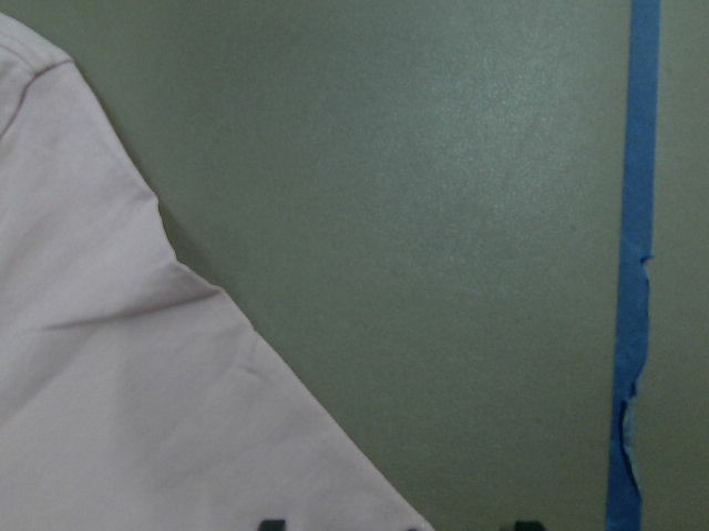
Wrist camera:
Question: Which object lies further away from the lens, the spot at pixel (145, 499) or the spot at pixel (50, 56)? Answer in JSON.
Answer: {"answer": "spot at pixel (50, 56)"}

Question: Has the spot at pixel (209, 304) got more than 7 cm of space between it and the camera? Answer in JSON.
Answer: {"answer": true}

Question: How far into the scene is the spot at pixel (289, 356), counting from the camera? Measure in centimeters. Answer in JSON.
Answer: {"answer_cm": 16.1}

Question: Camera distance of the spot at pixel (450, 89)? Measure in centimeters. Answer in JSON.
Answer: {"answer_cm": 17.6}

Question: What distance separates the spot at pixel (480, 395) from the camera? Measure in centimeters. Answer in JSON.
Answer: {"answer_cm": 15.6}

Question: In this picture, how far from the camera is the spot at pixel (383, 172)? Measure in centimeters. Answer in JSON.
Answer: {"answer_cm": 17.2}

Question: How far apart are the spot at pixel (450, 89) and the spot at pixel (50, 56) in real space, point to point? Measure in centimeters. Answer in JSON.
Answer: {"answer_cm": 14.4}

